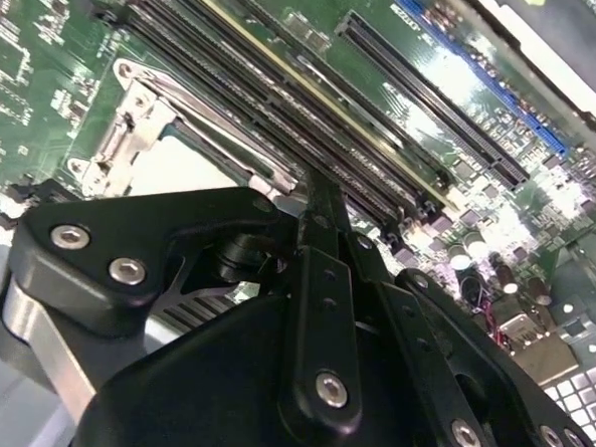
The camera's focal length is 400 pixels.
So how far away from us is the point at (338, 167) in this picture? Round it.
17 centimeters

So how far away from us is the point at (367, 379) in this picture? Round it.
8 centimeters

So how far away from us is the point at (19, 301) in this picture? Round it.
7 centimeters

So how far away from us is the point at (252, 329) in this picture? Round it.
8 centimeters

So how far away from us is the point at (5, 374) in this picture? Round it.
17 centimeters

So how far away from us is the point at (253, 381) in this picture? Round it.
7 centimeters

